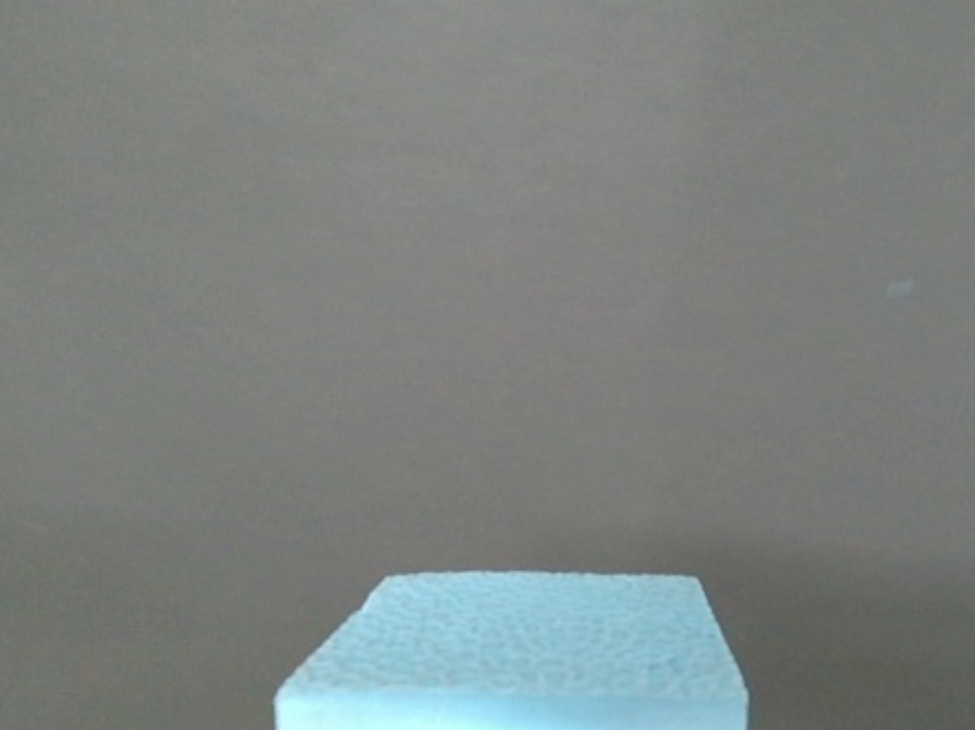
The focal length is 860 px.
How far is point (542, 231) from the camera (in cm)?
48.7
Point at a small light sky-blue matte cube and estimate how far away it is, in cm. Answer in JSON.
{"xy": [491, 713], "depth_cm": 11.7}
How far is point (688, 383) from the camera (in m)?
0.506
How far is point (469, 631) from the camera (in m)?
0.133
